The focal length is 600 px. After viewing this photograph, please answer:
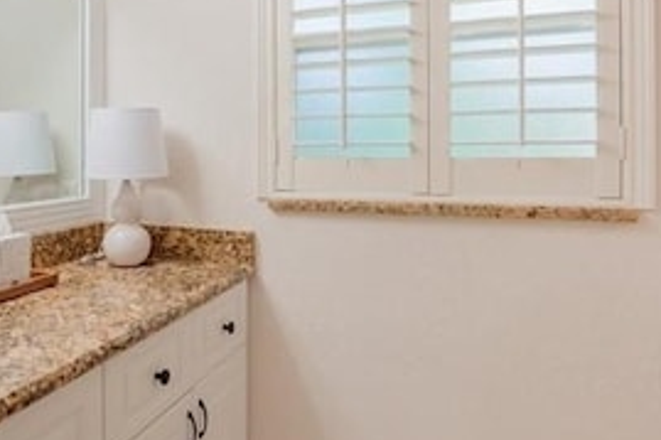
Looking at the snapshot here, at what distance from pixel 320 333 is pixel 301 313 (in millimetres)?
79

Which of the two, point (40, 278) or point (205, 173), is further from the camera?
point (205, 173)

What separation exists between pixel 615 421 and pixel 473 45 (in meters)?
0.99

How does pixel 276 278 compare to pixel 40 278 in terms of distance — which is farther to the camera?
pixel 276 278

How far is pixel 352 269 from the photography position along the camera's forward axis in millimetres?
1745

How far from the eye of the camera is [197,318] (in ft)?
4.84

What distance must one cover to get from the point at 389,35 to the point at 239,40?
455 mm

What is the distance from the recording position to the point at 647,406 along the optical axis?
1604mm

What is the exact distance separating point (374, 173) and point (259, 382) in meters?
0.72

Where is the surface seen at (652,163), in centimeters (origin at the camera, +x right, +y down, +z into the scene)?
(73, -14, 152)

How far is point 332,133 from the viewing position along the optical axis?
1.70 meters

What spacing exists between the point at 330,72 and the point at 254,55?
24 cm

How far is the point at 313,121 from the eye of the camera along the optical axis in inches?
67.3

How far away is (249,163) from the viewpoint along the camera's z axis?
1.79 m

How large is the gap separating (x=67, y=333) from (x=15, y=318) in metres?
0.18

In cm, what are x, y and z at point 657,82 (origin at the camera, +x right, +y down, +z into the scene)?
(74, -33, 150)

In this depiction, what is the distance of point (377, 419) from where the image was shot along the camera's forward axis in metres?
1.77

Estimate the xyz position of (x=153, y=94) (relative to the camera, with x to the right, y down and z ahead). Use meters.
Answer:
(-0.59, -0.41, 1.85)

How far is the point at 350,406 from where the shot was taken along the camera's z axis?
70.4 inches

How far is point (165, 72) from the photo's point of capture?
1833 millimetres
